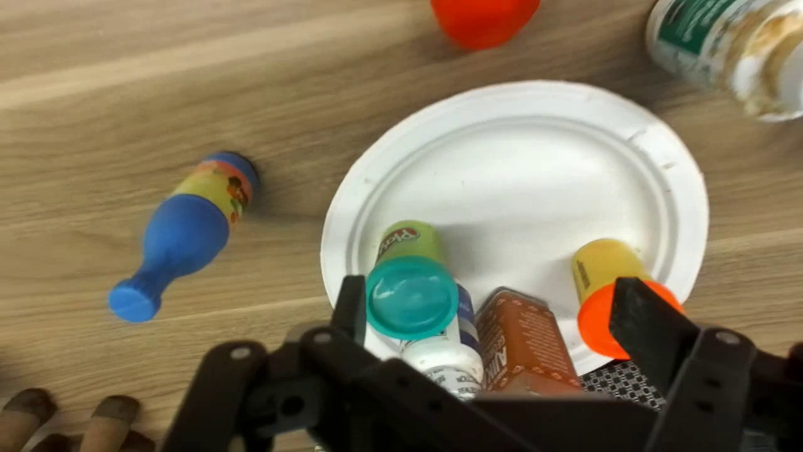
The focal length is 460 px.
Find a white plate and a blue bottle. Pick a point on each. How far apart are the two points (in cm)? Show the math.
White plate: pixel (539, 167), depth ≈ 25.4 cm
Blue bottle: pixel (196, 215), depth ≈ 20.1 cm
Gap across the image ≈ 16.8 cm
Depth gap = 25.4 - 20.1 = 5.3 cm
Distance = sqrt(gap across the image^2 + depth gap^2) = sqrt(16.8^2 + 5.3^2) = 17.6 cm
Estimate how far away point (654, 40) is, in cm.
20.8
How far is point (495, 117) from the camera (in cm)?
21.8
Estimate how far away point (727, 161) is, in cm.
25.3
